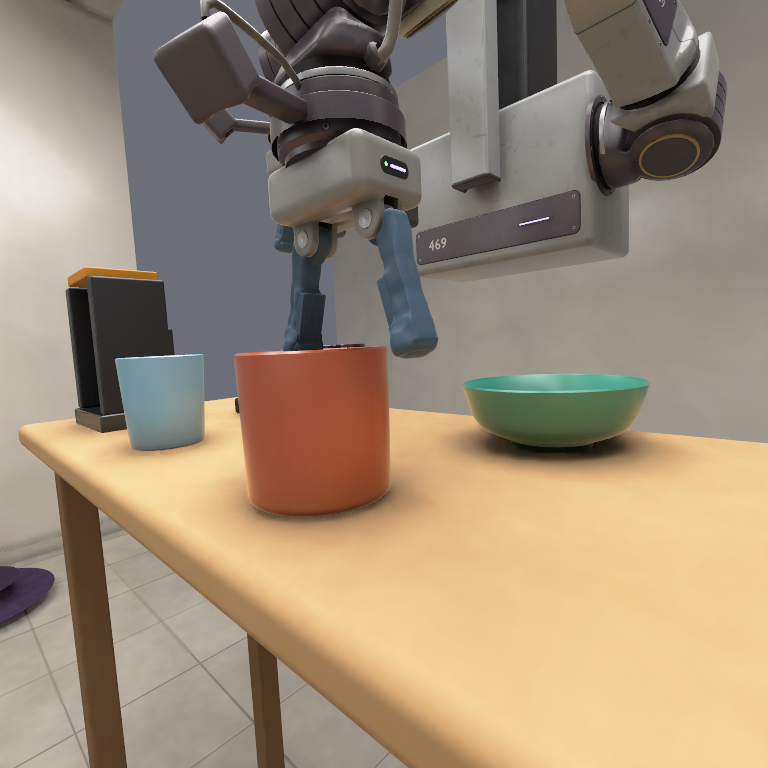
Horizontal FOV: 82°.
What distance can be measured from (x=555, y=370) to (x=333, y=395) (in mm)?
2363

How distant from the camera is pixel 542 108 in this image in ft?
1.85

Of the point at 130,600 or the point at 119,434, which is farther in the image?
the point at 130,600

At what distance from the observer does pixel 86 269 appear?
0.51m

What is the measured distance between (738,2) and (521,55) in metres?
1.96

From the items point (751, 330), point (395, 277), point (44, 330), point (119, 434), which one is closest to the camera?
point (395, 277)

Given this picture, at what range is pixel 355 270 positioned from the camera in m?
3.37

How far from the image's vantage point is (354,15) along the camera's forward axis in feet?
0.66

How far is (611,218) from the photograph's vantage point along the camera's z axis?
1.909ft

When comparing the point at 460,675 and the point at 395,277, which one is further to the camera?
the point at 395,277

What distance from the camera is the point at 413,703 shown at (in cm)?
11.3

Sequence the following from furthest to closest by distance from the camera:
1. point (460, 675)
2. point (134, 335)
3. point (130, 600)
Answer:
point (130, 600) > point (134, 335) > point (460, 675)

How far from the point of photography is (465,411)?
110.38 inches

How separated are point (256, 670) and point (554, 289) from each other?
217.4 cm

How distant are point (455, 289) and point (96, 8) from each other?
2.29 m

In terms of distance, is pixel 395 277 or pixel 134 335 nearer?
pixel 395 277

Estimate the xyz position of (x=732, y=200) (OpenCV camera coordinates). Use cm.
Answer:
(143.7, -75.7, 179.8)

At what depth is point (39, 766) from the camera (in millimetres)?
962

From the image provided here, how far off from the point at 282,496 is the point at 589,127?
54.5 centimetres

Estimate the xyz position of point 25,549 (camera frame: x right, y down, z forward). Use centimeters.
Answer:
(-161.3, 74.4, 196.1)

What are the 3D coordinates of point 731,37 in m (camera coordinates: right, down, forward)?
(1.395, -1.391, 1.750)

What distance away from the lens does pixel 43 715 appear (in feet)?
3.61

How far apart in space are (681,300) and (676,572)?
87.28 inches
